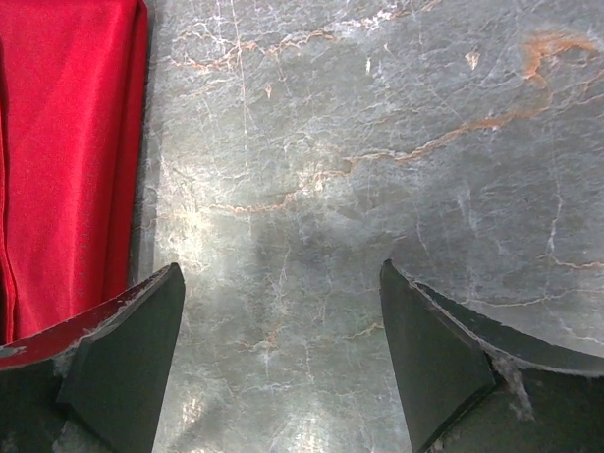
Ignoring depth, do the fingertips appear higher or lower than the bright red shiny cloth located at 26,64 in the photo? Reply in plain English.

In the photo, the fingertips appear lower than the bright red shiny cloth located at 26,64.

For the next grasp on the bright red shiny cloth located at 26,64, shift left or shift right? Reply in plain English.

left

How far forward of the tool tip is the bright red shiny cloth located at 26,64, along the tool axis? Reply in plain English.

Still 120 mm.

